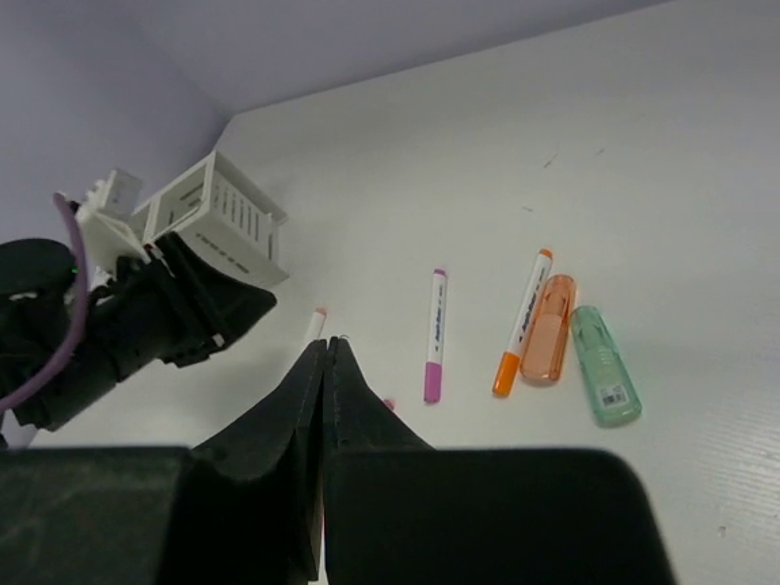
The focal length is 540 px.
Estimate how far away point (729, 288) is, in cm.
33.2
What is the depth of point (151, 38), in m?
0.874
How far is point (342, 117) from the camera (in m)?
0.740
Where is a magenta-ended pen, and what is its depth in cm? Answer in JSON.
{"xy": [441, 280], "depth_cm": 47.5}
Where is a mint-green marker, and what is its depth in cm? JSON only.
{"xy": [615, 405], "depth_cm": 32.1}
